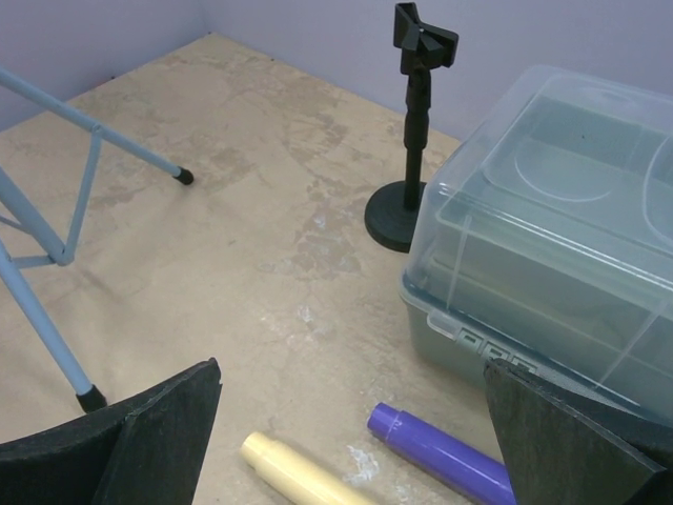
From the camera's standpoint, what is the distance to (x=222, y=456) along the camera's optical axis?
39.2cm

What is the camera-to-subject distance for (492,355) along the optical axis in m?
0.310

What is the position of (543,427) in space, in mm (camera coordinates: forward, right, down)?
(99, 46, 39)

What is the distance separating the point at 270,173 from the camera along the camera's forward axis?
0.627 m

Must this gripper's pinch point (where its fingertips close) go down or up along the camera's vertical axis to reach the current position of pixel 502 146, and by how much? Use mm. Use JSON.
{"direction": "up", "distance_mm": 107}

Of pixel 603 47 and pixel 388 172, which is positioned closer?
pixel 603 47

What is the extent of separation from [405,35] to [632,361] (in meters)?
0.315

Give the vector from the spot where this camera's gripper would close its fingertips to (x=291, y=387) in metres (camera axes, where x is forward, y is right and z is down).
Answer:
(0.281, -0.046, 0.088)

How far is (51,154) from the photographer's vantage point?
2.273 feet

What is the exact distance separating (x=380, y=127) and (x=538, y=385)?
23.99 inches

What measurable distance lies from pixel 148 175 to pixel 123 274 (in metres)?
0.174

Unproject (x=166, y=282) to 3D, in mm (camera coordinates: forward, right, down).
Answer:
(519, -190, 34)

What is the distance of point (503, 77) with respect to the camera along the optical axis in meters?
0.547

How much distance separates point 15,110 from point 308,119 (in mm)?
475

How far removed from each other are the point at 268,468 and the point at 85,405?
180mm

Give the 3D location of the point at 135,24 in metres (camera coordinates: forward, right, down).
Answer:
(0.830, -0.359, -0.406)

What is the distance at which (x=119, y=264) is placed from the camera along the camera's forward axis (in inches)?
21.34

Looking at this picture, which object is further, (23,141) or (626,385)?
(23,141)

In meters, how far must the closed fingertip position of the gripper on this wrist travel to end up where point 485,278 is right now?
0.175

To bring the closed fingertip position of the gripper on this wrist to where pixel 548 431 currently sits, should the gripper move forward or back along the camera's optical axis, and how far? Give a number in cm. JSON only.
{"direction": "back", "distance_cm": 4.9}

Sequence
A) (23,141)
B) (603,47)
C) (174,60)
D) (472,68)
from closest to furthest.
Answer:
1. (603,47)
2. (472,68)
3. (23,141)
4. (174,60)

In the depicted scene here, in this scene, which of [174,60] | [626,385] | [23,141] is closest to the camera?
[626,385]

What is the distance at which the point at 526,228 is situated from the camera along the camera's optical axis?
259 mm

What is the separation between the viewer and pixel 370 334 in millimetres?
456

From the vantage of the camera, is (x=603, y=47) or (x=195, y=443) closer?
(x=195, y=443)

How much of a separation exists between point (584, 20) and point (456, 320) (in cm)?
34.9

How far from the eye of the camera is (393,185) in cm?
56.9
